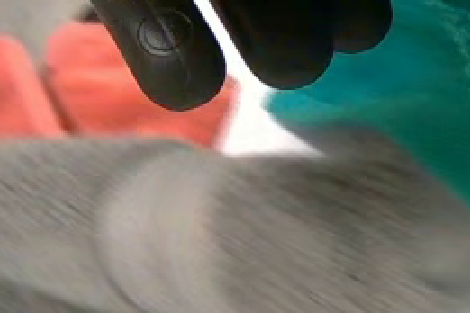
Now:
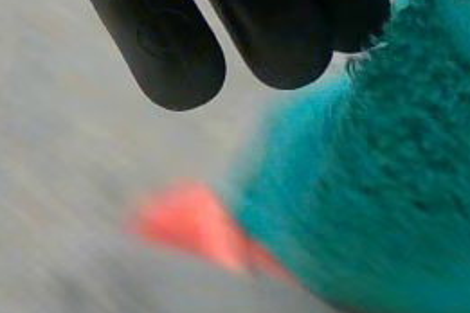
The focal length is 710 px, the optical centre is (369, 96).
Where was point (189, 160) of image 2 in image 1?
[4, 20]
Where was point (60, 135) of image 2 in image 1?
out of view
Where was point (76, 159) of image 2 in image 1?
out of view
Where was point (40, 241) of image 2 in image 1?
out of view
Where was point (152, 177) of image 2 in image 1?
out of view
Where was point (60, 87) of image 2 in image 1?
out of view
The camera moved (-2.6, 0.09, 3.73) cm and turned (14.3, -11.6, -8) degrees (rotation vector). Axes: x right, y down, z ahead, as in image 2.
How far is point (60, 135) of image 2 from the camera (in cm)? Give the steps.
Match in image 1: out of view, so can't triangulate
Estimated depth ~ 54.4 cm
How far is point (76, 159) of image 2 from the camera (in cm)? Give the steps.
Match in image 1: out of view, so can't triangulate
Estimated depth ~ 54.8 cm
